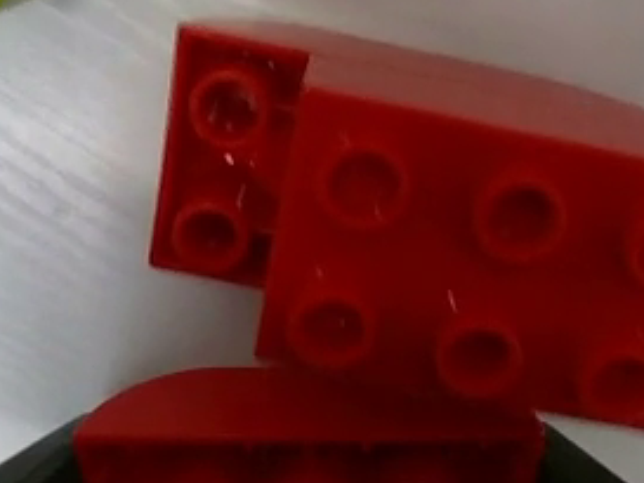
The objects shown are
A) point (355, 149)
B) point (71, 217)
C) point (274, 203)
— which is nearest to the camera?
point (355, 149)

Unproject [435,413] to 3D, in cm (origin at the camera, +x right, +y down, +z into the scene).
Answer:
(1.5, 2.3, 12.5)

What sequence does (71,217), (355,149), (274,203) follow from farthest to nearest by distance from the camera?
(71,217) > (274,203) > (355,149)

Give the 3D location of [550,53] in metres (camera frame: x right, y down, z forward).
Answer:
(0.031, -0.026, 0.128)

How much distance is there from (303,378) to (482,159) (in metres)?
0.056

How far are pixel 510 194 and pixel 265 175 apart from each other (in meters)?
0.031

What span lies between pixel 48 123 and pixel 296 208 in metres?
0.053

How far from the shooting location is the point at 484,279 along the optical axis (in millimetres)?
99

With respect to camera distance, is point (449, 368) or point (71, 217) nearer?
point (449, 368)

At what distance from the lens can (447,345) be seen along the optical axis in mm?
98

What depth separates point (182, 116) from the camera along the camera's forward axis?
0.114 metres

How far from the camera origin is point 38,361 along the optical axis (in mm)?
148

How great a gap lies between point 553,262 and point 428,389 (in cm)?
2.0

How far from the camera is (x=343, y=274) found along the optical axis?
10.0cm

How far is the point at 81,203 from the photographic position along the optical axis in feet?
0.453

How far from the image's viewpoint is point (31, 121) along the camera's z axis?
5.28 inches

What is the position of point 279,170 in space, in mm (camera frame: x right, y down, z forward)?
(-5, -8, 112)

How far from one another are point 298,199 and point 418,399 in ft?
0.147

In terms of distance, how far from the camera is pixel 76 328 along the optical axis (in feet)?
0.477

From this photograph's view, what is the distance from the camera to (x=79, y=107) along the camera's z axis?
13.3 centimetres

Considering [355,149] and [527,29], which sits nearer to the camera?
[355,149]

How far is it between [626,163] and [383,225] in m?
0.026
